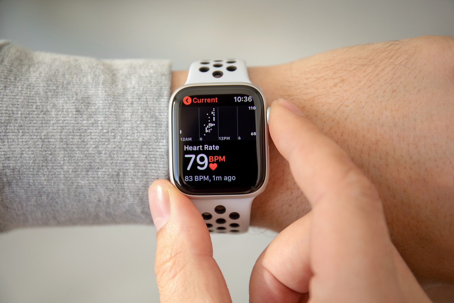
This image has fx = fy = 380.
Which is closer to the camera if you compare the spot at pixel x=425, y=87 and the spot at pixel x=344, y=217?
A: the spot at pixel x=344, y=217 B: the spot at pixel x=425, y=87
A
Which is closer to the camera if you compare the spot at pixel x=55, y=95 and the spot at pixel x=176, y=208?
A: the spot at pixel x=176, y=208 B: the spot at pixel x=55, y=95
A
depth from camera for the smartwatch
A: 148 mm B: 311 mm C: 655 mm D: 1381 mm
A
